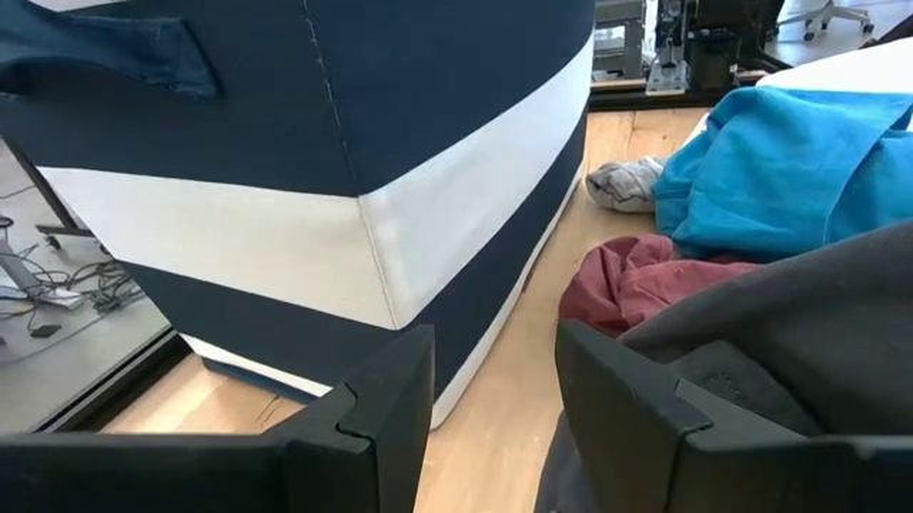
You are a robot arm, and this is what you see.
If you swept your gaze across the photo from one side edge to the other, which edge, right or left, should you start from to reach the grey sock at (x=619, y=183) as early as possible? right
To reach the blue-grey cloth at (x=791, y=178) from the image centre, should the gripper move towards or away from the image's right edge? towards
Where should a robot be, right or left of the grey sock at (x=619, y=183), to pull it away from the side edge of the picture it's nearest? left
